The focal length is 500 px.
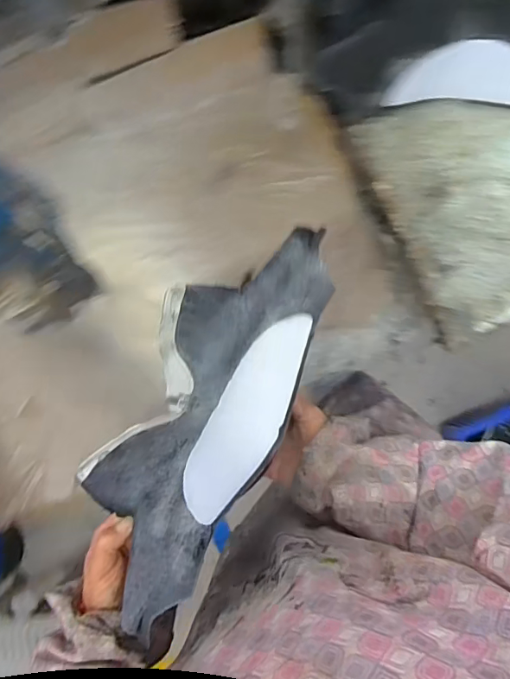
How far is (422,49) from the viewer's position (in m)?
0.529

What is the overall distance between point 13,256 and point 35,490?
1.610 feet

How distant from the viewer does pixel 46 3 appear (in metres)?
0.373

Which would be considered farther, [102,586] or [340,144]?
[340,144]

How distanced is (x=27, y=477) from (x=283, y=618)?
52.4 cm

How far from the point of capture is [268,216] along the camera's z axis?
698mm

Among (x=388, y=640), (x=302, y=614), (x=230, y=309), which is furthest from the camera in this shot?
(x=230, y=309)

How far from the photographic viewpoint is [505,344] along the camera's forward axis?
1242 mm

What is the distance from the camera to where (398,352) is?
126.2cm

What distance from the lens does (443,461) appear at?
424 millimetres

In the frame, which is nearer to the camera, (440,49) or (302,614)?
(302,614)

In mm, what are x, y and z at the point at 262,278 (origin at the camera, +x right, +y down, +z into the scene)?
(7, -59, 483)

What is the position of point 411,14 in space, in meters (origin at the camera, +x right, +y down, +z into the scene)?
(0.156, -0.325, 0.496)

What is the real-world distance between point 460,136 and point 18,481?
2.445 feet

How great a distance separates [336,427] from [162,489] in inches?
6.55

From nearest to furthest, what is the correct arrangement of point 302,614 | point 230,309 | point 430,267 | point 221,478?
point 302,614
point 221,478
point 230,309
point 430,267

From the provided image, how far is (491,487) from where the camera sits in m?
0.388

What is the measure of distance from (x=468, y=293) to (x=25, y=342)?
23.64 inches

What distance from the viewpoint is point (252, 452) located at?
1.370 feet

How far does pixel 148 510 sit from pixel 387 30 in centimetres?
51.4

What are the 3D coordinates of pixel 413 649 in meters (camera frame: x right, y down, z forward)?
(0.076, 0.149, 0.239)

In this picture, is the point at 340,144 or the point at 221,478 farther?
the point at 340,144

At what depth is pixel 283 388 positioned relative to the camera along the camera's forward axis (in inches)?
16.98
